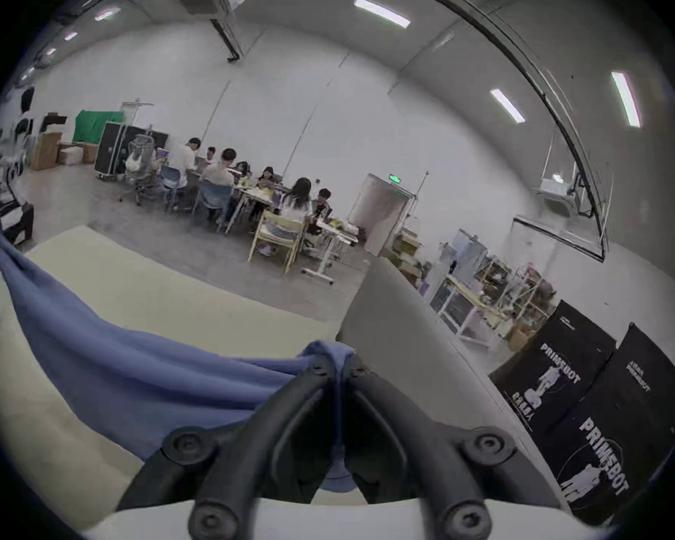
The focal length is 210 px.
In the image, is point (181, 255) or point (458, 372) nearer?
point (458, 372)

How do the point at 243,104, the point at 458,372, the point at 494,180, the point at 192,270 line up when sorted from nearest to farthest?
the point at 458,372 → the point at 192,270 → the point at 243,104 → the point at 494,180

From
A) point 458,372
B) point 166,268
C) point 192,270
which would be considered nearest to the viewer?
point 458,372

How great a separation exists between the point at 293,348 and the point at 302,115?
5685 millimetres

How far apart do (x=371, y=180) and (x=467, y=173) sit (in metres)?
3.305

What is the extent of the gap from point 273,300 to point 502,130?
740.8 cm

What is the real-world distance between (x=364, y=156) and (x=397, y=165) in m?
1.006

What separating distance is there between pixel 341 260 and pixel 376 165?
2902 millimetres

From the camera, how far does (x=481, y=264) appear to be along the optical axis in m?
7.212

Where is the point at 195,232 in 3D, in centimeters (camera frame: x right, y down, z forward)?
(-208.9, -54.9, 265.7)

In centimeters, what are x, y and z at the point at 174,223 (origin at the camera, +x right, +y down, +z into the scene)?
(-247.6, -71.2, 259.1)

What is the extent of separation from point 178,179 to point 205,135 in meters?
3.220

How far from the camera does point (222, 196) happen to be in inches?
99.93

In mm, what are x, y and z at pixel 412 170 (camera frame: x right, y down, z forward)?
(2169, -2864, 5491)

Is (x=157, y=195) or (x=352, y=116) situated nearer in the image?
(x=157, y=195)

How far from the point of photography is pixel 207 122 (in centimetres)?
414.3

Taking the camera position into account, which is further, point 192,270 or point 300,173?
point 300,173

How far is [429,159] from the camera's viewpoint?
5.394 meters

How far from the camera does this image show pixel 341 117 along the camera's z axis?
4687 mm

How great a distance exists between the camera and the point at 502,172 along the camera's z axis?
5746mm

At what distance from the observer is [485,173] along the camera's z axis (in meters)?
5.716

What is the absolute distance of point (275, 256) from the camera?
10.624 ft

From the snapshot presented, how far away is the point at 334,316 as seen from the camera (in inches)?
94.31
